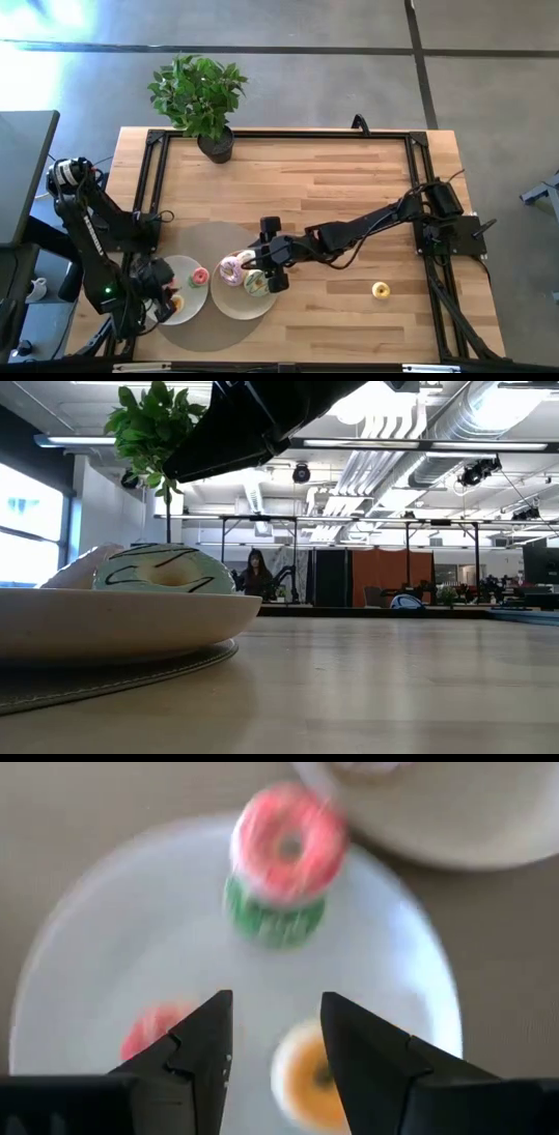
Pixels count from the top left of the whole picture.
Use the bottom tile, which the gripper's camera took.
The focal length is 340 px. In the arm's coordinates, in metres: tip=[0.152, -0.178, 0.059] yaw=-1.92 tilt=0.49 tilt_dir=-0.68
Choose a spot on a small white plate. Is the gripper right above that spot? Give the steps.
Small white plate: at (72, 958)
Going straight down, the gripper lands at: (253, 1001)
Offset right in the image ≈ -0.082 m
Offset up in the image ≈ 0.020 m
Image right, in the arm's axes = (cos(yaw), sin(yaw)) = (cos(-1.92), sin(-1.92)) = (-0.342, -0.940)
Image up, in the arm's axes = (-sin(yaw), cos(yaw)) = (0.940, -0.342)
Move = offset right · image right + offset up · image up = -0.082 · (-0.342, -0.940) + 0.020 · (0.940, -0.342) = (0.047, 0.070) m
Goal = tip + move = (0.152, -0.178) + (0.047, 0.070) = (0.199, -0.108) m
Length of the move = √(0.047² + 0.070²) = 0.084 m
Lined up (within 0.02 m)? 0.084 ≥ 0.02, so no
